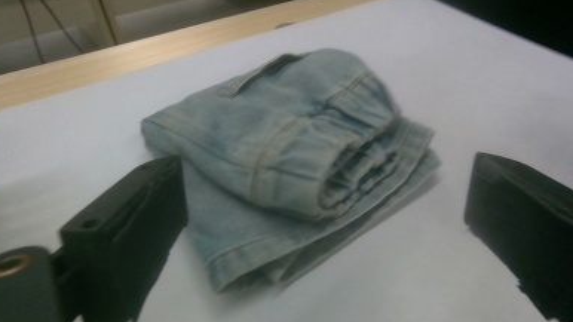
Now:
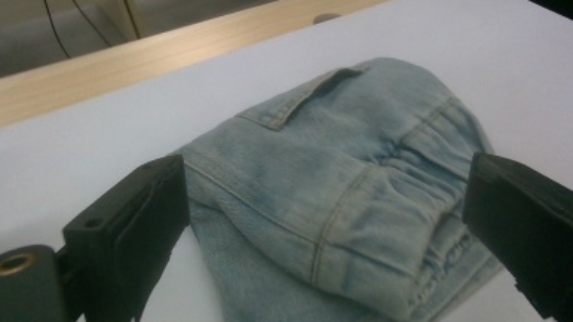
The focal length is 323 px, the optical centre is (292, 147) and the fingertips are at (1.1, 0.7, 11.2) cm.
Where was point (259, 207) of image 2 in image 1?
[213, 149]
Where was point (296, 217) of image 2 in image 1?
[240, 153]
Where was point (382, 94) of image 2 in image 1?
[315, 71]
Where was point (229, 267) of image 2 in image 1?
[191, 196]
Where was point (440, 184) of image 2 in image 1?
[353, 130]
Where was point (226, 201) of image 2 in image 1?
[187, 146]
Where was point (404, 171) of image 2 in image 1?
[327, 121]
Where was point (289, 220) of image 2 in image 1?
[235, 156]
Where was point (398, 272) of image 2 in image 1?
[310, 178]
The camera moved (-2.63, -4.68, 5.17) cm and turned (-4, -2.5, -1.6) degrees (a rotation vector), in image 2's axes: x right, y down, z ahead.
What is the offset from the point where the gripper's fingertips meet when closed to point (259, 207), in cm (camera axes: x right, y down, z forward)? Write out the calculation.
Same point in image 1: (213, 149)
Lens distortion: small
With the camera's turn undone = (213, 149) rotated by (4, 2.5, 1.6) degrees = (228, 125)
Disparity in y = 125 - 207 = -82 px
Pixels from centre = 125 - 147 = -22 px
Depth = (focal length * move down - pixels from centre * move ahead) / disparity = (323 * (-4.68) - (-22) * 5.17) / (-82) = (-1511.64 - (-113.74)) / (-82) = -1397.9 / (-82) = 17.0 cm
Right of the camera = (x - centre x) * depth / focal length = (259 - 292) * 17.0 / 323 = -1.7 cm
Down from the camera = (y - centre y) * depth / focal length = (207 - 147) * 17.0 / 323 = 3.2 cm
From the fingertips = (right, down, depth) - fingertips = (-1.7, 3.2, 17.0) - (1.1, 0.7, 11.2) = (-2.8, 2.5, 5.8) cm
Would the fingertips close on that exact spot? no
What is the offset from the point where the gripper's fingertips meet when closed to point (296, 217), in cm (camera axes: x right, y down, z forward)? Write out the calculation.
Same point in image 1: (240, 153)
Lens distortion: small
With the camera's turn undone = (240, 153) rotated by (4, 2.5, 1.6) degrees = (254, 129)
Disparity in y = 129 - 217 = -88 px
Pixels from centre = 129 - 147 = -18 px
Depth = (focal length * move down - pixels from centre * move ahead) / disparity = (323 * (-4.68) - (-18) * 5.17) / (-88) = (-1511.64 - (-93.06)) / (-88) = -1418.58 / (-88) = 16.1 cm
Right of the camera = (x - centre x) * depth / focal length = (296 - 292) * 16.1 / 323 = 0.2 cm
Down from the camera = (y - centre y) * depth / focal length = (217 - 147) * 16.1 / 323 = 3.5 cm
From the fingertips = (right, down, depth) - fingertips = (0.2, 3.5, 16.1) - (1.1, 0.7, 11.2) = (-0.9, 2.8, 4.9) cm
Would the fingertips close on that exact spot? no
